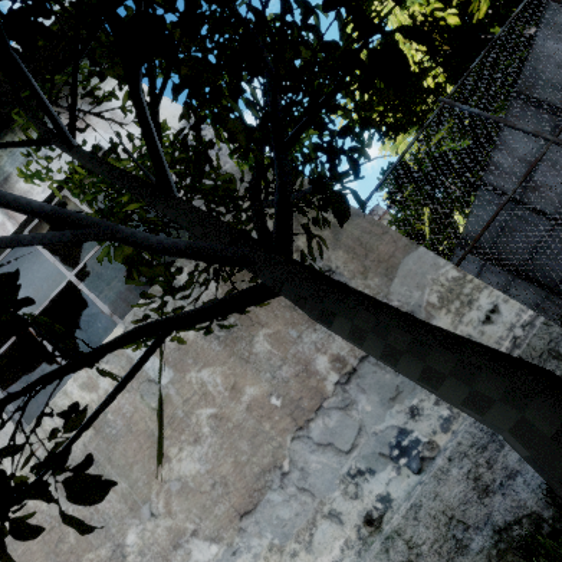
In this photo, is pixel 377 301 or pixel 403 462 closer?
pixel 377 301

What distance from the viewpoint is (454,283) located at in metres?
5.48

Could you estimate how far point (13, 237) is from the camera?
176 centimetres

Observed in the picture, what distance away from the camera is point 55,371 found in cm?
310

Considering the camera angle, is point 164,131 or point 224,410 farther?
point 164,131

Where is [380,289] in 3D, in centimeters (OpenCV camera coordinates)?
(118, 11, 562)

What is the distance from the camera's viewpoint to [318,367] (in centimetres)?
539

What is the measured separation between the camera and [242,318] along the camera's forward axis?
5801mm

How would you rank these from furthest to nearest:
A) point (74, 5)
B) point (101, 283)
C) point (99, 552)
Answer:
point (101, 283) > point (99, 552) > point (74, 5)

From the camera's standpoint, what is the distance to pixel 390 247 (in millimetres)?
5799

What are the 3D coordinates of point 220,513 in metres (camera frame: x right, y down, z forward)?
(-0.68, 2.57, 4.97)

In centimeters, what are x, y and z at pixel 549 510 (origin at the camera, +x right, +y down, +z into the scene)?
(256, 220, 447)

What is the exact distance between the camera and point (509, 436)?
1.87 metres

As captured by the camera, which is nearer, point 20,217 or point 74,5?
point 74,5

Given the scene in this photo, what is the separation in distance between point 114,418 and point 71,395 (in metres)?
0.73

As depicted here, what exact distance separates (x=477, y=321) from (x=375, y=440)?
1758 millimetres

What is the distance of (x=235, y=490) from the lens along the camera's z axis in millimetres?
5034

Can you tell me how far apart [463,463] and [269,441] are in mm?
2038

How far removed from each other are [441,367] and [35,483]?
2.55 metres

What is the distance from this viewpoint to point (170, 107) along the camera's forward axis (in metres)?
7.42

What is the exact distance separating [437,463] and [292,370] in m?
1.82

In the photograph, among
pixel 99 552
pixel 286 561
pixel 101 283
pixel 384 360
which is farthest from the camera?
pixel 101 283

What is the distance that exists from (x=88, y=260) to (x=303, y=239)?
3.30 m
